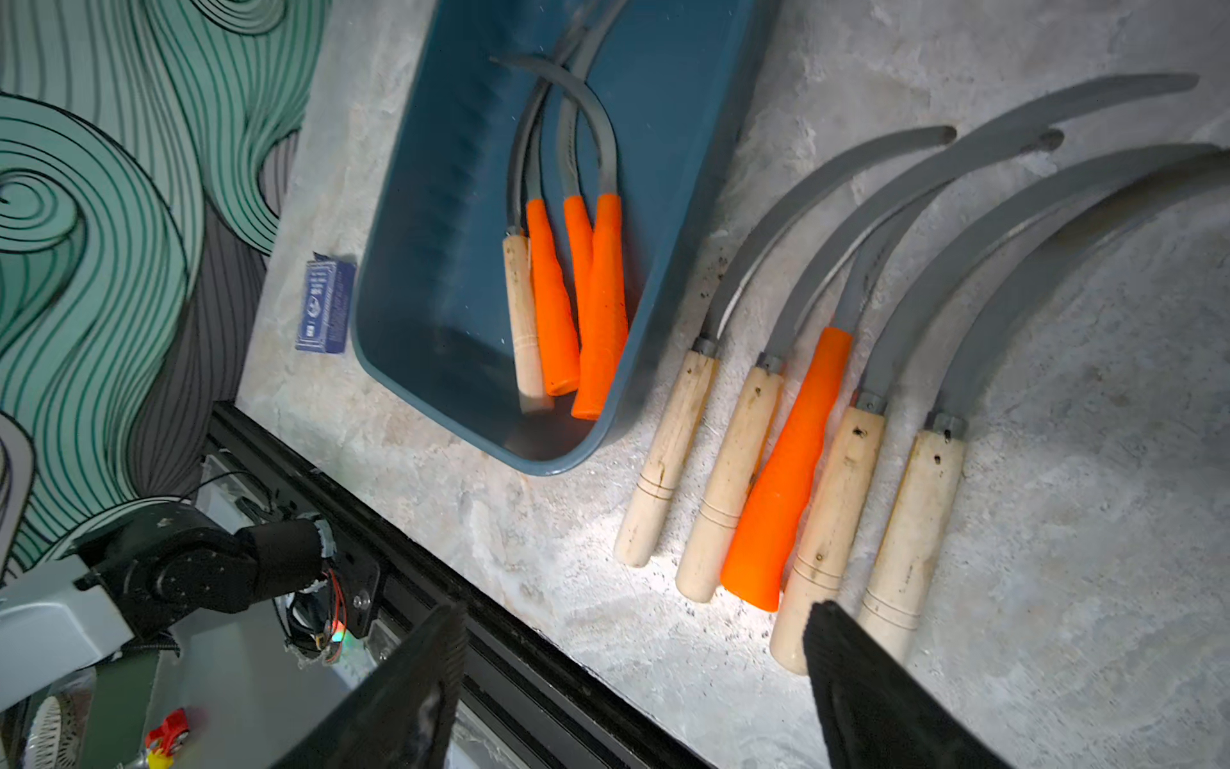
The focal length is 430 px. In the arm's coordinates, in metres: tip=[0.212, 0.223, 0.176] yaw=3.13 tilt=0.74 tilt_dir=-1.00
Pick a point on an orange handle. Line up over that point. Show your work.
Orange handle: pixel (786, 480)
Spot straight below the gripper: (758, 521)
Gap right in the image ≈ 0.015 m
Gap up in the image ≈ 0.020 m
Image right, in the arm's axes = (cos(yaw), sin(yaw)) = (cos(3.13), sin(3.13)) = (-1.000, 0.012)
Image up, in the arm's axes = (-sin(yaw), cos(yaw)) = (-0.012, -1.000)
Move = gap right × image right + gap up × image up = 0.015 × (-1.000, 0.012) + 0.020 × (-0.012, -1.000) = (-0.015, -0.020) m
New position = tip + move = (0.212, 0.223) + (-0.015, -0.020) = (0.197, 0.203) m
Length of the move = √((-0.015)² + (-0.020)²) = 0.025 m
Lined up already (within 0.02 m)? 0.025 ≥ 0.02, so no
